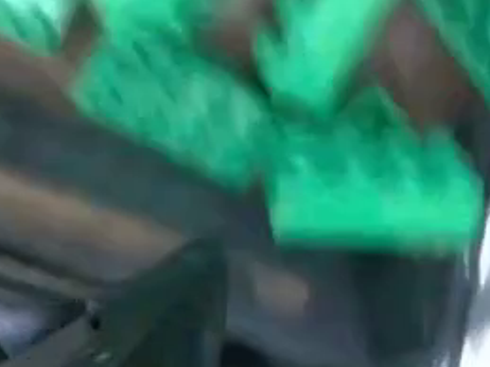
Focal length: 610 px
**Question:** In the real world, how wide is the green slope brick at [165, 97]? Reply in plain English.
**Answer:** About 3.5 centimeters, judging by the image.

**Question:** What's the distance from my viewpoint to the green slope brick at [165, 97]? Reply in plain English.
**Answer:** 19.6 centimeters, roughly.

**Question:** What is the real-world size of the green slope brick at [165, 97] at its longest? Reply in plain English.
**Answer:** Best guess, 6.3 centimeters.

